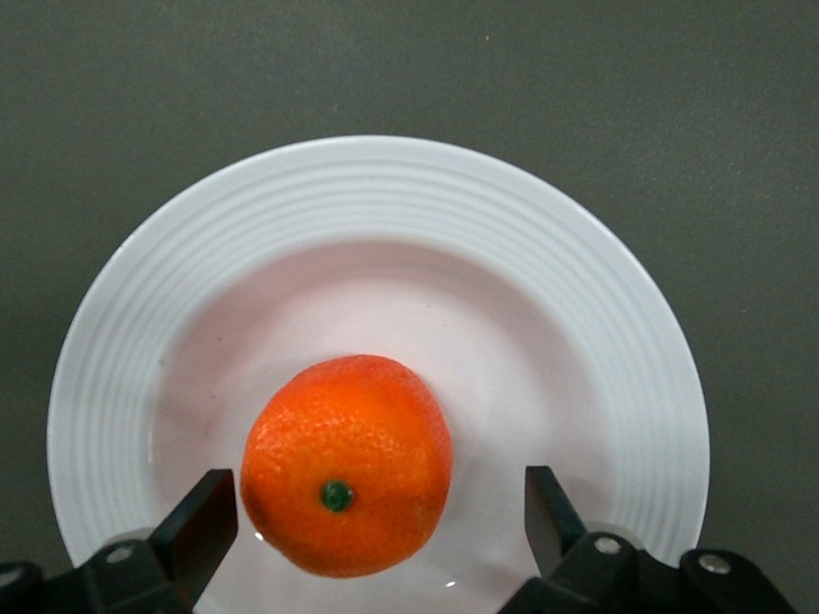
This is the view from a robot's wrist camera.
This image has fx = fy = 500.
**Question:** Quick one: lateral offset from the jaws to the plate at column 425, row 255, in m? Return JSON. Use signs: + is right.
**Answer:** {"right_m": 0.014}

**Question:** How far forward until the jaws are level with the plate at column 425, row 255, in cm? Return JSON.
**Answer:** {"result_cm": 0.5}

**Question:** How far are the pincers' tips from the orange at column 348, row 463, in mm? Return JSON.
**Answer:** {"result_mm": 39}

